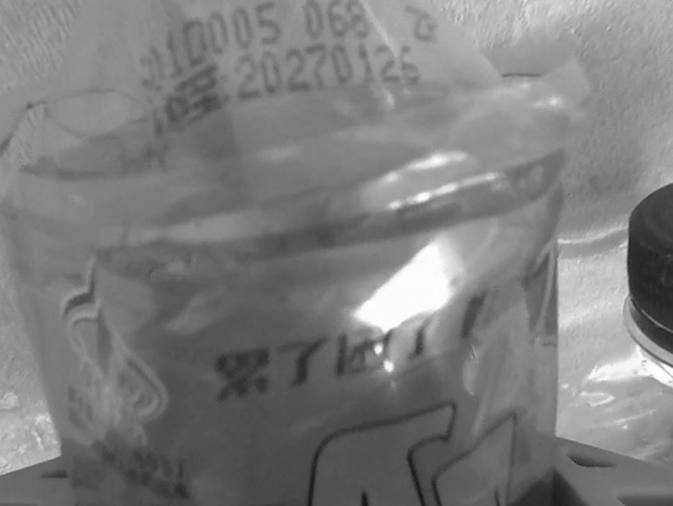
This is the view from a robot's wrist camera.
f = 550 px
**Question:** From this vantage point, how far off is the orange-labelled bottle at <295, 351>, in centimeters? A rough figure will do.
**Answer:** Approximately 5 centimetres.

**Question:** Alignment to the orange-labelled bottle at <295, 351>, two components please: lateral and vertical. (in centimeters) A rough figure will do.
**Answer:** Go 0 centimetres to the left and 4 centimetres up.

